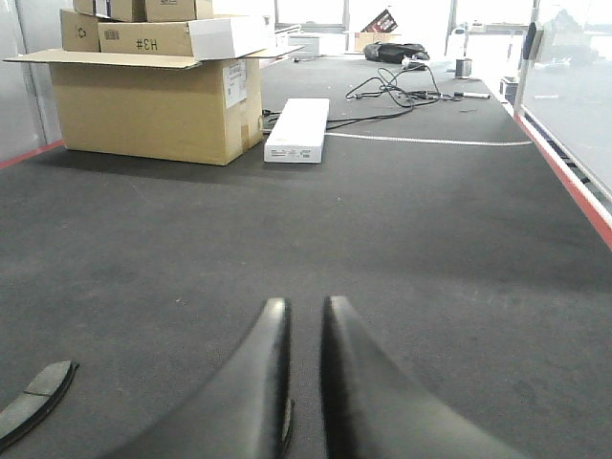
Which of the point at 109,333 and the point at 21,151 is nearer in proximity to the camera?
the point at 109,333

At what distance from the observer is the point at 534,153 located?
1.219 m

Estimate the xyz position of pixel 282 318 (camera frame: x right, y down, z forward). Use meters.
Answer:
(-0.006, 0.025, 0.114)

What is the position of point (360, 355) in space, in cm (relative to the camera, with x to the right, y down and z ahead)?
(1.1, 2.8, 9.4)

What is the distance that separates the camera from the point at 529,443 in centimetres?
42.8

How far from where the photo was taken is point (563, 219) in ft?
2.825

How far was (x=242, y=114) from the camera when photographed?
1179 mm

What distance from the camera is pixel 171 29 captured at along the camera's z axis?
1.052m

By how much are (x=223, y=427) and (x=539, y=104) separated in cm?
160.6

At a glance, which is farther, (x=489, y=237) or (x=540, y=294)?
(x=489, y=237)

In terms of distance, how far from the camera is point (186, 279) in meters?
0.676

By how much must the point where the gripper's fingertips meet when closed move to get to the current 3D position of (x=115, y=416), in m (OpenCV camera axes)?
(-0.183, 0.164, 0.336)

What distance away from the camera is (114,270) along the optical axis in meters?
0.700

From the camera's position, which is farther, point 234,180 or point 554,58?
point 554,58

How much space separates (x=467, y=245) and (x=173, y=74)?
724 mm

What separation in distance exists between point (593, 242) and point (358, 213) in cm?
38.8

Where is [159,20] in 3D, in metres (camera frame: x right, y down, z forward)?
(-0.331, -0.436, 1.077)

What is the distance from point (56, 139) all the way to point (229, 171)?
0.603 metres

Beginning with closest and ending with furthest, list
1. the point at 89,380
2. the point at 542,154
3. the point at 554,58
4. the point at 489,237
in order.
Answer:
the point at 89,380, the point at 489,237, the point at 542,154, the point at 554,58

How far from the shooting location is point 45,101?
1.309 meters

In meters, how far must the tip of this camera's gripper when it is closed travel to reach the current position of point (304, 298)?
0.519

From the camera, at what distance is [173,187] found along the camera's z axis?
1002mm

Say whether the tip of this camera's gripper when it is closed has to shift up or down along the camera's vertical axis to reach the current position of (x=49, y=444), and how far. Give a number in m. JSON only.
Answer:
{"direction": "down", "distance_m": 0.178}

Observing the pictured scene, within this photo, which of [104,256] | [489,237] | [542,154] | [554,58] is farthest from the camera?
[554,58]

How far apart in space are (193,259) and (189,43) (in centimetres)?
55.9

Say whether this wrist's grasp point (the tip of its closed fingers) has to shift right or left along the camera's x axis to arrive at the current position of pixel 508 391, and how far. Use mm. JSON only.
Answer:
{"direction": "right", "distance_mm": 205}

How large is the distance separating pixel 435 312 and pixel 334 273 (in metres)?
0.156
